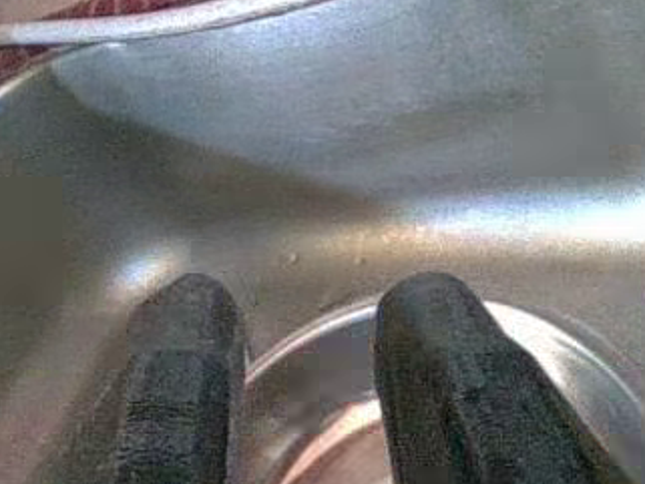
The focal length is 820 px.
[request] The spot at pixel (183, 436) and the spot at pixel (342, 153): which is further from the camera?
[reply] The spot at pixel (342, 153) is the farther one.
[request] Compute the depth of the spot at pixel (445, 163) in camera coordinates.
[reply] Approximately 12.7 inches.
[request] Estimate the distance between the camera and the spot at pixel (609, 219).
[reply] It's about 11.7 inches away.
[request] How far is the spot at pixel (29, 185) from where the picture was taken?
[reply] 16.3 inches, roughly.
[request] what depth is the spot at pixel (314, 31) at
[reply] Roughly 11.5 inches.
